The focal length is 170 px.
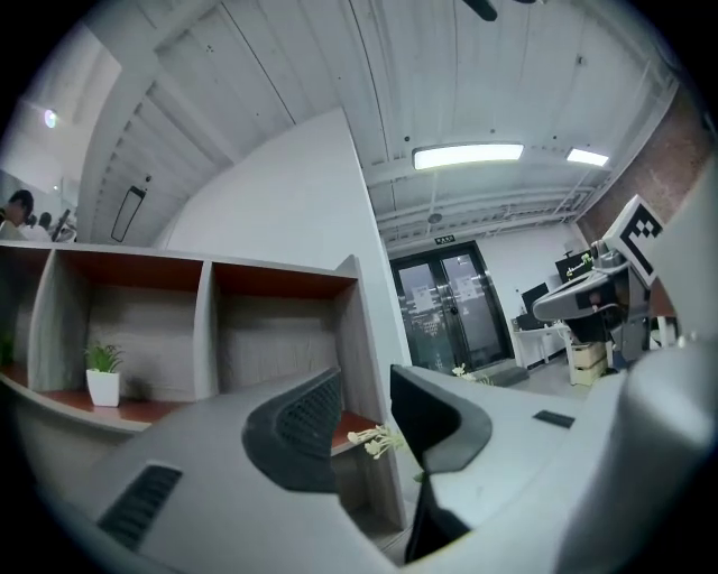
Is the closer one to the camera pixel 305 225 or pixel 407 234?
pixel 305 225

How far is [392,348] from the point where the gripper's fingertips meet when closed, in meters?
0.31

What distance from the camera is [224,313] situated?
0.882 feet

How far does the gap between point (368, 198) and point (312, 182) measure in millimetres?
298

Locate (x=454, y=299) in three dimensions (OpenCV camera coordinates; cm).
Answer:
(166.8, 25.4, 279.2)

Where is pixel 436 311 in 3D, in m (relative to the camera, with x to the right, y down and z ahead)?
(1.334, 0.450, 2.824)

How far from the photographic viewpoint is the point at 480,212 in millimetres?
2460

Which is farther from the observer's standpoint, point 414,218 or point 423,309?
point 423,309

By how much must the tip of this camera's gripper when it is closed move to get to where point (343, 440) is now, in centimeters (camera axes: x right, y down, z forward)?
(-3.5, 18.8, 10.0)

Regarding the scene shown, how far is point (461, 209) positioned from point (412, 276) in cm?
144.2

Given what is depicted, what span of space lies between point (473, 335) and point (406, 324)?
3.958 feet

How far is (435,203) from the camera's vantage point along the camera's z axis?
6.578 ft

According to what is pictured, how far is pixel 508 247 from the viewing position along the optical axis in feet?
8.89

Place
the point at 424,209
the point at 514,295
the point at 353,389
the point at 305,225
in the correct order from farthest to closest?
1. the point at 514,295
2. the point at 424,209
3. the point at 305,225
4. the point at 353,389

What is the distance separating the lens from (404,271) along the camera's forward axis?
3.16 m

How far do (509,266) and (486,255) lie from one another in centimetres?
51.9

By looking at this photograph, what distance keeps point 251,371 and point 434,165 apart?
173.0 cm

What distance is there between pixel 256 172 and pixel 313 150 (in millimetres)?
445

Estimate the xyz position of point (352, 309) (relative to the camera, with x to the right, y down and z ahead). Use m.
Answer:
(-0.017, 0.048, 0.329)

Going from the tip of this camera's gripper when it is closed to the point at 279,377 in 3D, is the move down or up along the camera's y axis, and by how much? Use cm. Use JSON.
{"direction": "down", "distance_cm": 12.7}

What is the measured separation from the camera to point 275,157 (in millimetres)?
895

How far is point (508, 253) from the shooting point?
2.68 meters

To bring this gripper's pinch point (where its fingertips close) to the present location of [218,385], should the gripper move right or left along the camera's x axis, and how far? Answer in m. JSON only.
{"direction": "left", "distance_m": 0.240}

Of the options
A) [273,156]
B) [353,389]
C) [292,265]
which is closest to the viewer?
[292,265]

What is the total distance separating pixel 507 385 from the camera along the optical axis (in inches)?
71.81

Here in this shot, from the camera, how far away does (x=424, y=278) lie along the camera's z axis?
9.950 feet

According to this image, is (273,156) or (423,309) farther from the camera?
(423,309)
